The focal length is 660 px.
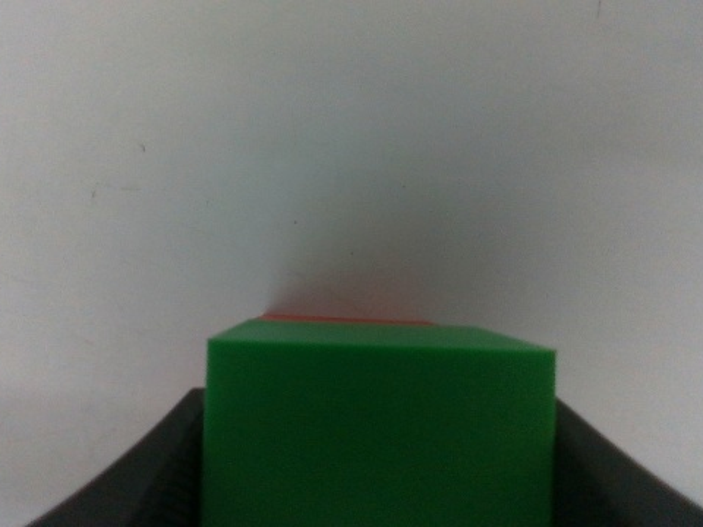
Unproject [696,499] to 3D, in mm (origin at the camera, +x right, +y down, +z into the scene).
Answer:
(102, 70, 201)

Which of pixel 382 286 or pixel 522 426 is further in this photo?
pixel 382 286

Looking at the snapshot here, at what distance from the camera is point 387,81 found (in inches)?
7.76

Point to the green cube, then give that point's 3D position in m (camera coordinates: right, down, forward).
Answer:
(382, 425), at (0.005, 0.025, 0.102)

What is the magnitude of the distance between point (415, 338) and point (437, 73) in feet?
0.340

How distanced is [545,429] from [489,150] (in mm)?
115

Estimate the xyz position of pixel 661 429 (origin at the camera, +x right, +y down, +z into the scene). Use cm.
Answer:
(9.2, 5.0, 20.2)

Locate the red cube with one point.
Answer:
[344, 316]

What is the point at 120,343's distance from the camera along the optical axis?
0.190 metres

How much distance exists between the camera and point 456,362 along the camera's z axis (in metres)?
0.106

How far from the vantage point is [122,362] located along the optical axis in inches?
7.49

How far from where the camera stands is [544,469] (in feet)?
0.334

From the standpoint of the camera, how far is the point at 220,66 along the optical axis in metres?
0.193

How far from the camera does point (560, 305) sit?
20.1cm

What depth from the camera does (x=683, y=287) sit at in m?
0.204

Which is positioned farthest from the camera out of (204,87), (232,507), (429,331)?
(204,87)

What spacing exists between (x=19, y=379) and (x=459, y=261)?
133 mm

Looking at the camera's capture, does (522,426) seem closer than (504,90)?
Yes
